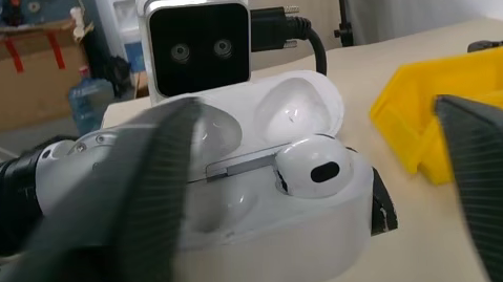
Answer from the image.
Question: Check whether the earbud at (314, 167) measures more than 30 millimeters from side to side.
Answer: No

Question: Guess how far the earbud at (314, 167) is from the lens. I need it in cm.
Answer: That's 9.8 centimeters.

